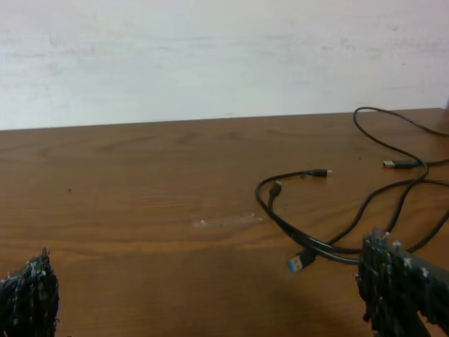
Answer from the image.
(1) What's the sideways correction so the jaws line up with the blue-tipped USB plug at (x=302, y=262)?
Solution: 10.4 centimeters to the right
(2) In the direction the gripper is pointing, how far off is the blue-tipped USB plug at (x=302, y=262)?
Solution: 16.2 centimeters
